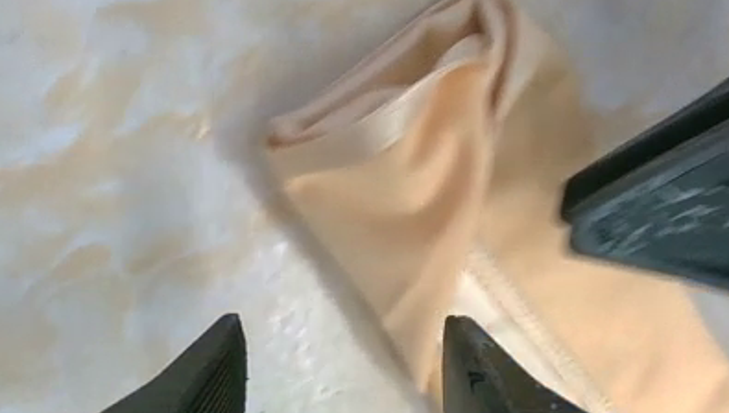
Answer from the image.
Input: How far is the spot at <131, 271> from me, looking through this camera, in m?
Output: 0.188
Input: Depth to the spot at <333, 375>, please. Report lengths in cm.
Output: 21.6
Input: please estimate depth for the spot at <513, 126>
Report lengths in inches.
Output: 8.8
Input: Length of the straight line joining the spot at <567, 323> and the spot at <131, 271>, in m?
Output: 0.137
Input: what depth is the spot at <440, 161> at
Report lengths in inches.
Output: 7.3
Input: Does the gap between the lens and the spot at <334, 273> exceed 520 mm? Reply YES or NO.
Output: NO
